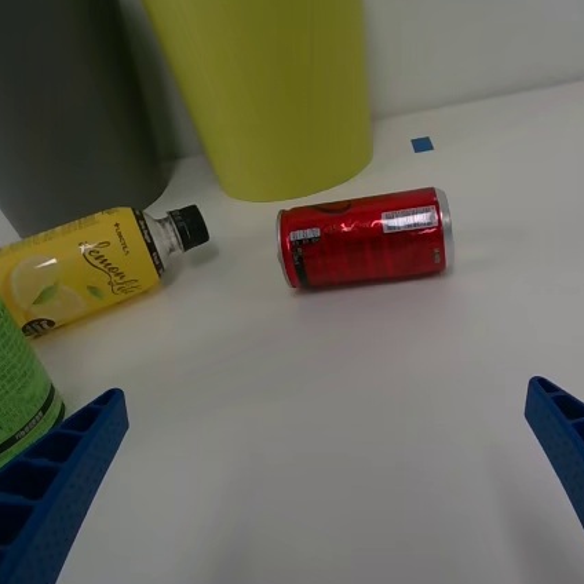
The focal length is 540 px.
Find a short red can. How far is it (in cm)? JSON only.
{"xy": [365, 236], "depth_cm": 32.4}
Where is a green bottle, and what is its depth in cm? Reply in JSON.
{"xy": [19, 387], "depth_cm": 25.6}
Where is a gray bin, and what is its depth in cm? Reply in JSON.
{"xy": [61, 102], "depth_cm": 44.6}
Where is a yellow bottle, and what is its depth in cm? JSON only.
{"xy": [88, 270], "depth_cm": 35.4}
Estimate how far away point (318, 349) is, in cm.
30.6
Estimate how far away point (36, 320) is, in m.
0.35
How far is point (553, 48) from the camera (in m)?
0.60
